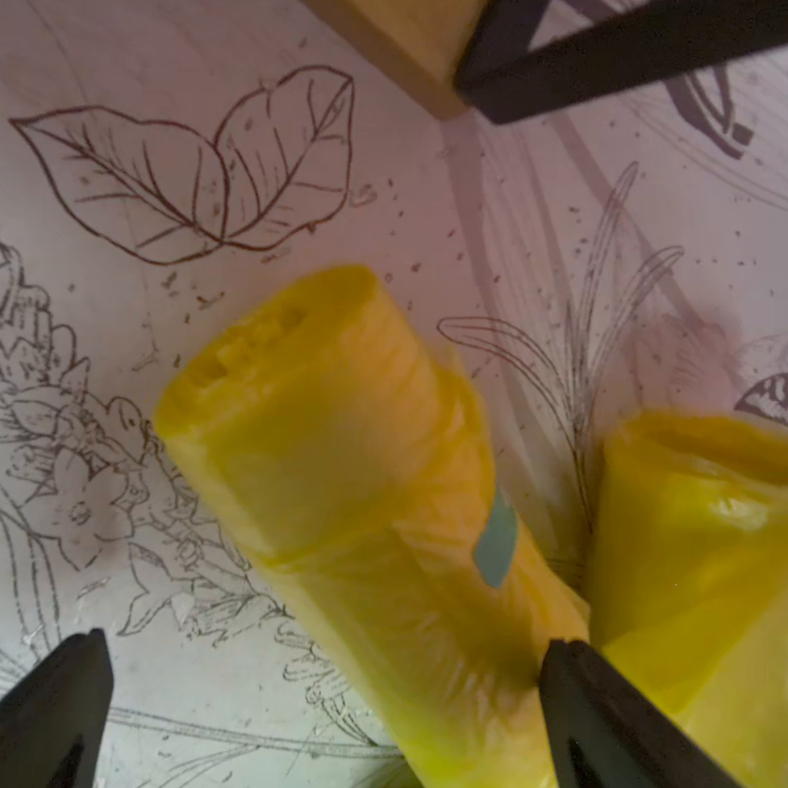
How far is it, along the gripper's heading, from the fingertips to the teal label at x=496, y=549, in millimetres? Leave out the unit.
6
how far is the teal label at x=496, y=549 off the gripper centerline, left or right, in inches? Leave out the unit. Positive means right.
1.1
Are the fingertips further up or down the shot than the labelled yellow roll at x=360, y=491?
Down
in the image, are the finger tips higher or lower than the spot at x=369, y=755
Higher
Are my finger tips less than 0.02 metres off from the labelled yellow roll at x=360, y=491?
No
